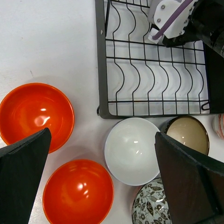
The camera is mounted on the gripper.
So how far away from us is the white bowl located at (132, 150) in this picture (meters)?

0.384 m, roughly.

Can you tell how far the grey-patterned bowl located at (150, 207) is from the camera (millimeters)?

376 mm or so.

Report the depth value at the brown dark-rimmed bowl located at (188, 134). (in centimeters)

40.6 cm.

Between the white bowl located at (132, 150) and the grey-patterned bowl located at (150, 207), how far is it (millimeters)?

Roughly 123 mm.

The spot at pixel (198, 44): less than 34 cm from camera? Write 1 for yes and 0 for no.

0

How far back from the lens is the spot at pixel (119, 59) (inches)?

About 15.0 in from the camera.

